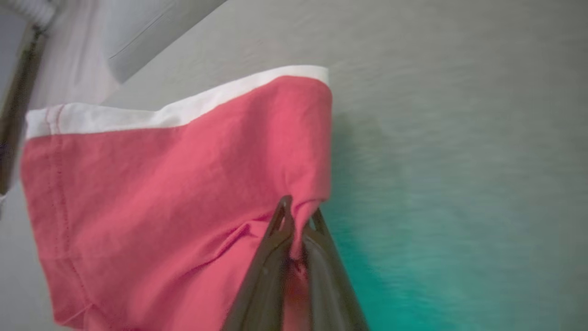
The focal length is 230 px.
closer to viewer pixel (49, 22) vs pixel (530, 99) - pixel (530, 99)
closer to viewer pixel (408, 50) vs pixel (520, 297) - pixel (520, 297)
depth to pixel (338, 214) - 12 centimeters
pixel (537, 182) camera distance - 9 centimeters
